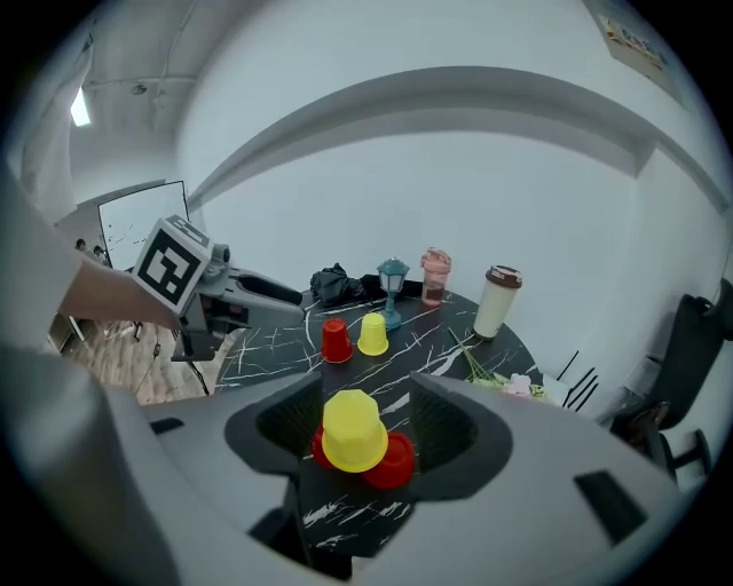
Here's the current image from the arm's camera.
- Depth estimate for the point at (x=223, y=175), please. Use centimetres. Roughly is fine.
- The depth is 117cm.
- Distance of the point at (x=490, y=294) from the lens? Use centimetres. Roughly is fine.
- Somewhere near 36cm.
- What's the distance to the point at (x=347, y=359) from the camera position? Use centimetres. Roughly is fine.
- Maybe 37cm.
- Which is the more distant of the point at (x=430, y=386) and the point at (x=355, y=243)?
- Looks like the point at (x=355, y=243).
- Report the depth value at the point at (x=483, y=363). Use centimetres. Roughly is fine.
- Somewhere near 34cm.
